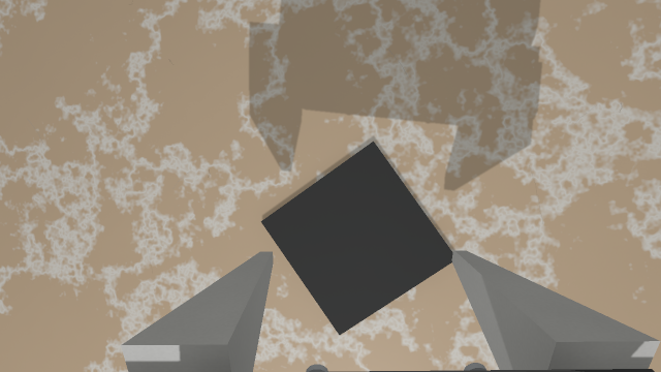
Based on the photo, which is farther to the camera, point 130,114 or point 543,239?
point 130,114

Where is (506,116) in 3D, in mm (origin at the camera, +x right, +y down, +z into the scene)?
(86, -34, 161)

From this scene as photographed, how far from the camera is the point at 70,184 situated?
0.612ft

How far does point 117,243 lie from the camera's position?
0.606 ft

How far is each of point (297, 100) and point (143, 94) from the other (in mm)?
86

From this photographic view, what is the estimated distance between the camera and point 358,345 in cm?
17.2

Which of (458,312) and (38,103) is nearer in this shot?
(458,312)

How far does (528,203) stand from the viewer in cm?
16.1

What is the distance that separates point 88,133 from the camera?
0.605 feet

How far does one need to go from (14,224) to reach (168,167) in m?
0.101

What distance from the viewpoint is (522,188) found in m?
0.161

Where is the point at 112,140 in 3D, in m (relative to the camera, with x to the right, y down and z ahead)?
(-0.121, -0.025, 0.183)

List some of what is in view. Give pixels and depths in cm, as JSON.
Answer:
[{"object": "tile", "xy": [357, 239], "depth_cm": 16.7}]

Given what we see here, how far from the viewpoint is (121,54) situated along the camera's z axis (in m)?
0.181

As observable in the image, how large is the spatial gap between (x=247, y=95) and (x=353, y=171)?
0.069 m

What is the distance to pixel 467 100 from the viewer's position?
0.533 feet

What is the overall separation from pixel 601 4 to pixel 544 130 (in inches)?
2.48
